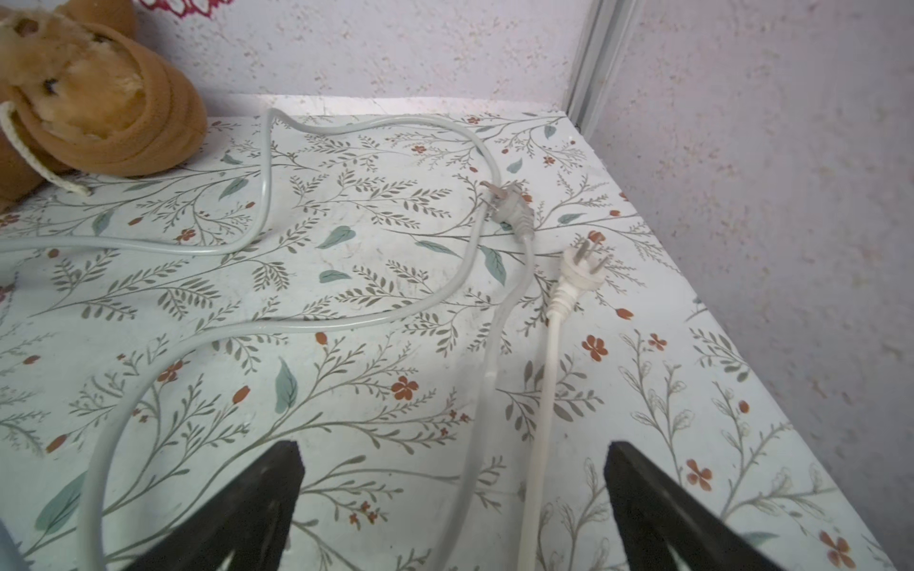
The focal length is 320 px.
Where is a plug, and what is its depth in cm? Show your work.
Position in the image: (585, 272)
Opposite edges: (560, 275), (599, 286)
Size in pixels = sqrt((599 - 560)^2 + (286 - 275)^2) = 41 px
Actual size: about 2.6 cm
Distance = focal length * actual size / size in pixels = 320 * 2.6 / 41 = 20.3 cm
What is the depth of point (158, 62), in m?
0.262
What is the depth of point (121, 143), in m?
0.245
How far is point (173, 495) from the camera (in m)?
0.155
